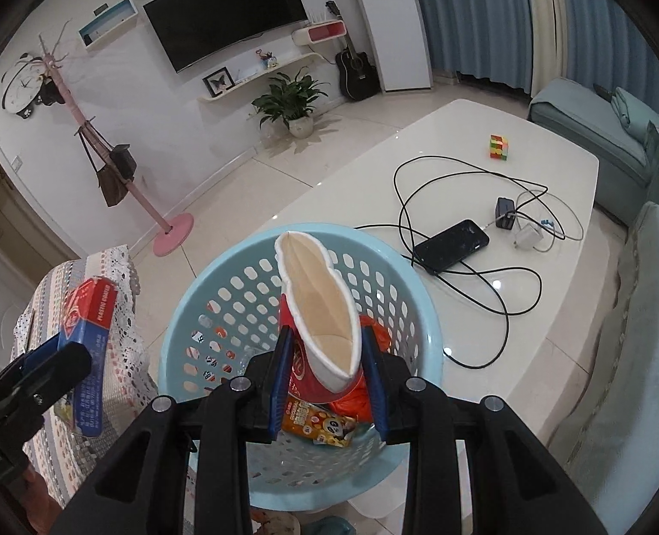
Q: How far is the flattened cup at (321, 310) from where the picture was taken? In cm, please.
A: Around 9.5 cm.
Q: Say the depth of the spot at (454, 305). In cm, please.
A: Around 43.0 cm.
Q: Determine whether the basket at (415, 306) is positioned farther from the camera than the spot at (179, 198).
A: no
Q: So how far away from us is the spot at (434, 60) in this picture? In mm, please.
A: About 1725 mm.
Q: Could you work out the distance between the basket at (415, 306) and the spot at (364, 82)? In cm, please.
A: ~238.8 cm
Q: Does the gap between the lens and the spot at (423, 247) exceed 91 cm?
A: no
